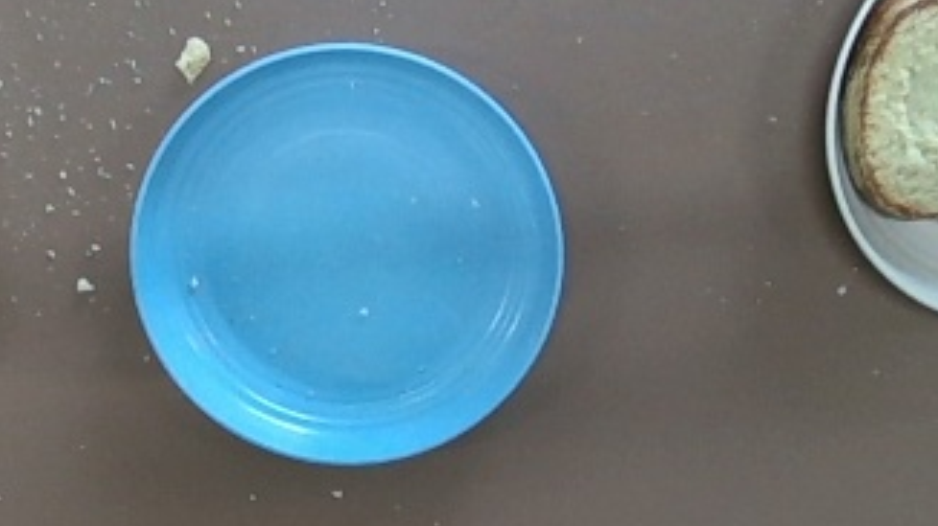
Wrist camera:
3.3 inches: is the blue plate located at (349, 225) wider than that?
yes
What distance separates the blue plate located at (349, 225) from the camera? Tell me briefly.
In camera coordinates, the blue plate located at (349, 225) has a depth of 52.5 centimetres.
